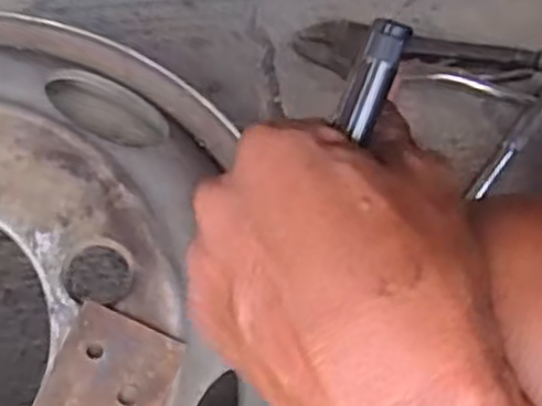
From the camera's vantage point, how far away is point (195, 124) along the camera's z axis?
0.49 metres

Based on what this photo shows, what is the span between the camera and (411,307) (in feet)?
0.71

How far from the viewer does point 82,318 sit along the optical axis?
386mm

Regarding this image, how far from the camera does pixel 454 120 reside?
2.379 ft

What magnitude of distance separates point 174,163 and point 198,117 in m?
0.05

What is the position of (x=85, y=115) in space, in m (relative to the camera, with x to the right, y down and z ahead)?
(-0.122, -0.058, 0.514)

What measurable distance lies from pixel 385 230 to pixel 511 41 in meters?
0.59

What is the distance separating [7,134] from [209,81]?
0.30 metres

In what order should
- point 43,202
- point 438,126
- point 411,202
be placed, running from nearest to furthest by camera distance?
point 411,202, point 43,202, point 438,126

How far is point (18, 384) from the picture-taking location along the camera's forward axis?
583 millimetres

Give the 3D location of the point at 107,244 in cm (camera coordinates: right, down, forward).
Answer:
(-8.6, 2.1, 40.8)

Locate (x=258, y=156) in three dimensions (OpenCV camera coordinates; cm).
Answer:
(-0.4, -1.4, 24.0)

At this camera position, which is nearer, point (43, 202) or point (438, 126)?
point (43, 202)

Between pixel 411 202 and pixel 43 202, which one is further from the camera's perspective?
pixel 43 202

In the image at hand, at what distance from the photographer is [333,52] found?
0.71 meters

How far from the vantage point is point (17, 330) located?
59.7 cm

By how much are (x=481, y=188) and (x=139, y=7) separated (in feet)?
1.10

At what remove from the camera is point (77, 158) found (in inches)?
16.70

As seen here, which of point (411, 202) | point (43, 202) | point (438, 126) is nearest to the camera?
point (411, 202)

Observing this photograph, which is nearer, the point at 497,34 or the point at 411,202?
the point at 411,202

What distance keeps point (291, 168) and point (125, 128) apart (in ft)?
1.00

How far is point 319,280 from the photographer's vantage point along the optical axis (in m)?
0.22

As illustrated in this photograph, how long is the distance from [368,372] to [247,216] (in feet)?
0.18
